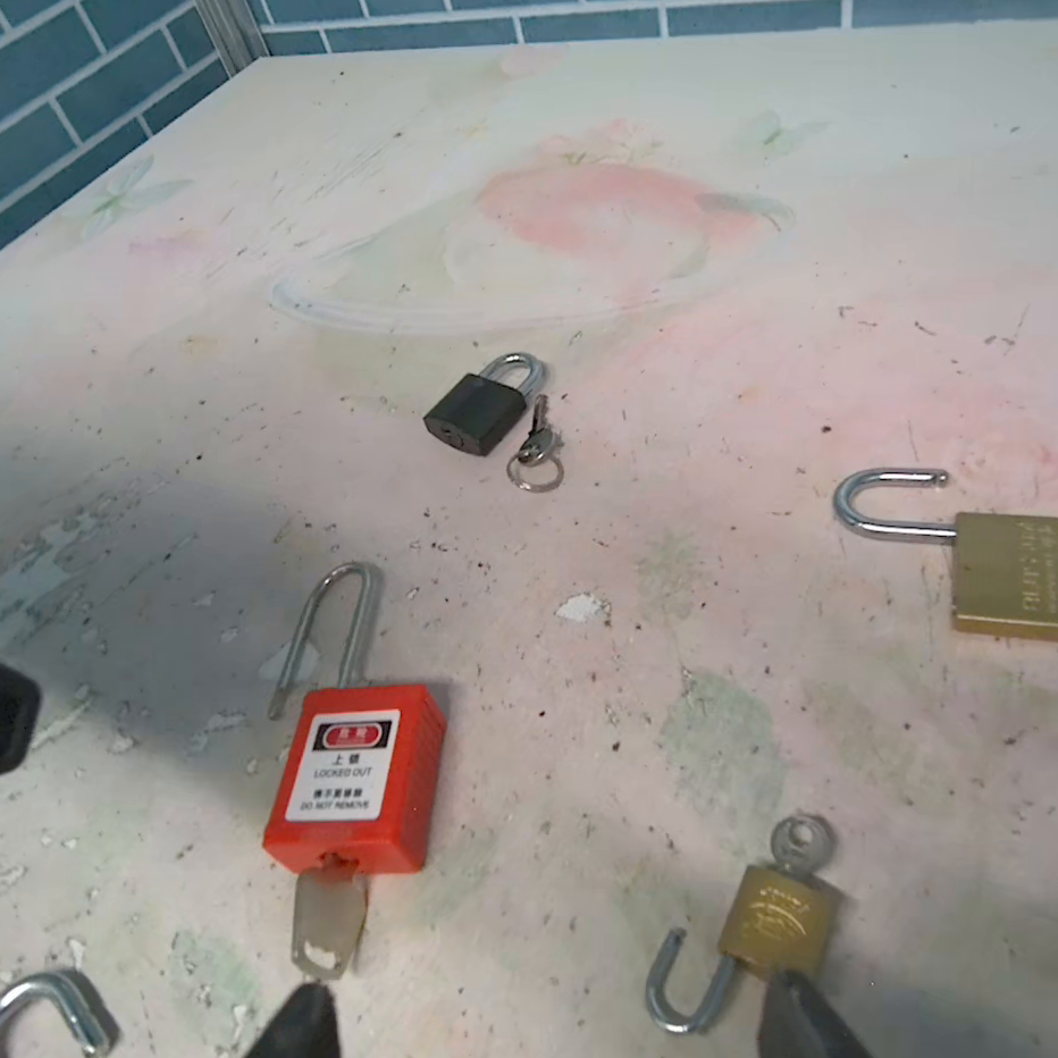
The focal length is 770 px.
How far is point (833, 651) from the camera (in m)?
0.218
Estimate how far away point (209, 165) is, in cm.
56.9
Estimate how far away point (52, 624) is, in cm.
30.6
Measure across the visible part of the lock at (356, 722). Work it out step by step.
Physical span ≈ 12.2 cm
Edge pixels: (346, 962), (364, 563)
Apparent span = √((364 − 346)² + (962 − 563)²) = 399 px
